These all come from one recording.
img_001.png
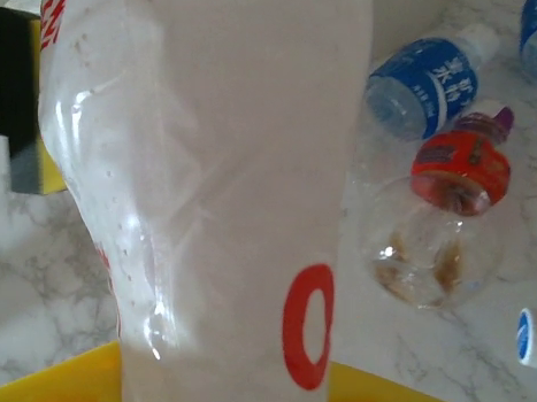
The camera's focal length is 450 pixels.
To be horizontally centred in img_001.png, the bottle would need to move left.
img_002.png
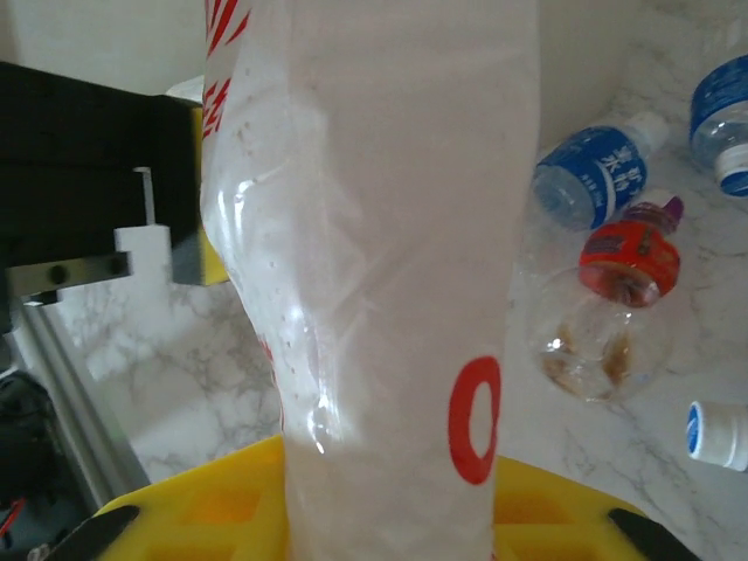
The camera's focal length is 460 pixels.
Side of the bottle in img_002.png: right.
